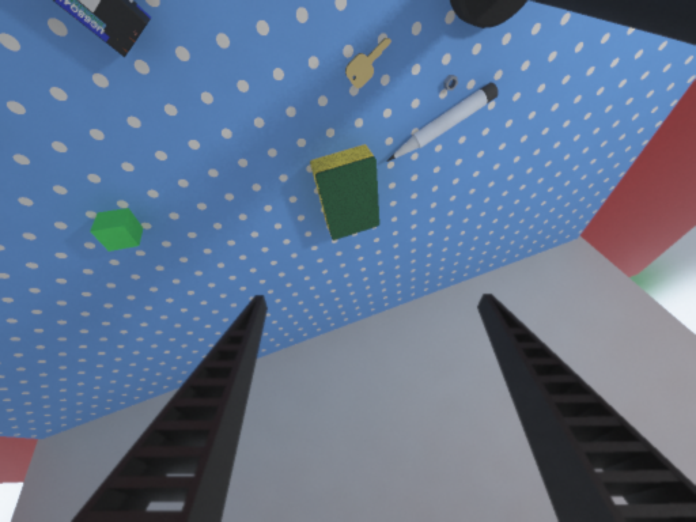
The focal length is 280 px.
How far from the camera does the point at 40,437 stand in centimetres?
64.1

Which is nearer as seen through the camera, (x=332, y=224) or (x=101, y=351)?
(x=332, y=224)

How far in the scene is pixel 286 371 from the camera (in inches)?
25.34

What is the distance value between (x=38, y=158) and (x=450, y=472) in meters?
0.69

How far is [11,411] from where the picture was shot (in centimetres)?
53.0

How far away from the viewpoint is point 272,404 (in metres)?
0.61

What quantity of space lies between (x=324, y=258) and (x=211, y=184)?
21.1 cm

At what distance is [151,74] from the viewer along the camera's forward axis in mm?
229

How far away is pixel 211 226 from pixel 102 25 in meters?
0.20

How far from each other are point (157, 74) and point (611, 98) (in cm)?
56.3

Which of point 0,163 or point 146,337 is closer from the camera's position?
point 0,163

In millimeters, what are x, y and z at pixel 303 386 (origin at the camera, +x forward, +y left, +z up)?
(617, 98, -279)

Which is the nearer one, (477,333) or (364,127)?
(364,127)

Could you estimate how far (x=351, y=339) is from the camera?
661 mm

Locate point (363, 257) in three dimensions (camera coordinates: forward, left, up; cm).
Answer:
(50.1, -2.8, 0.6)

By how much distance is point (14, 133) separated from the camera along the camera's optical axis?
0.759ft

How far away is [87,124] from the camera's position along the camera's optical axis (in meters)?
0.24

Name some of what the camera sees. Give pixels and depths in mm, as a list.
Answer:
- key (364, 65): 268 mm
- cube (117, 229): 288 mm
- marker (449, 118): 324 mm
- sponge (348, 190): 335 mm
- nut (447, 80): 301 mm
